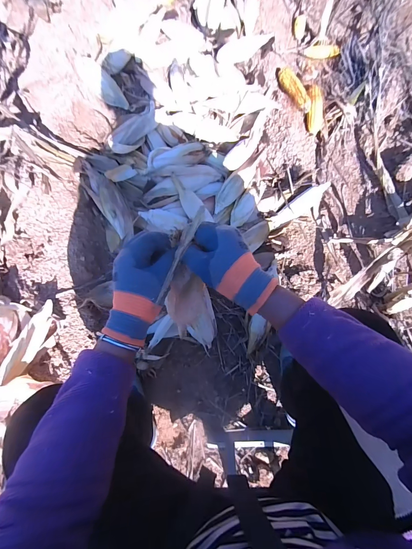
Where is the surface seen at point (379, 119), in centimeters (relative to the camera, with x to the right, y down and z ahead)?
(52.8, -47.1, 83.6)

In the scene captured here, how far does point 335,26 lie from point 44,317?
4.422ft

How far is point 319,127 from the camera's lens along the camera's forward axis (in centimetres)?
88.0

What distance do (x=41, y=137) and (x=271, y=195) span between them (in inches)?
28.77

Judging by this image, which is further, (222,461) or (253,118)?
(253,118)

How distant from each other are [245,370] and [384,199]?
0.649 m

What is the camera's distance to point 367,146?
0.867m

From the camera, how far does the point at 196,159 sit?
0.829 m

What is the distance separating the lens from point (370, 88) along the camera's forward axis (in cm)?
82.0

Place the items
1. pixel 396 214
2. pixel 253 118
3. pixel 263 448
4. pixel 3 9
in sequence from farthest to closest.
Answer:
pixel 3 9 > pixel 253 118 > pixel 396 214 > pixel 263 448

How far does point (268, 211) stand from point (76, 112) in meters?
0.695

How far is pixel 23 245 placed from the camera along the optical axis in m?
0.844

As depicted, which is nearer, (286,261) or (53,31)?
(286,261)

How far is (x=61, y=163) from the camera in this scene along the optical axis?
82.9 centimetres

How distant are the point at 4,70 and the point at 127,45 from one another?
1.818 feet

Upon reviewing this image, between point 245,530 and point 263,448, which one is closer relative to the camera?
point 245,530

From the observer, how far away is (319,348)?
0.291 m

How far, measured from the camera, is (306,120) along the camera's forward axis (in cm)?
89.0

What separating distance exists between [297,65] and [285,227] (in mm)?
620

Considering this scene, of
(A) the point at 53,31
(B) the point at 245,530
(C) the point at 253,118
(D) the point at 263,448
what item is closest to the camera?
(B) the point at 245,530

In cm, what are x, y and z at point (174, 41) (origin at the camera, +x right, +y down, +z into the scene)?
(-11.9, -87.2, 103.1)

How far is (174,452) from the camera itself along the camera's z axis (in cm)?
72.3

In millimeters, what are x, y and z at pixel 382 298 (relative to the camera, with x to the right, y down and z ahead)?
(494, 67, 769)
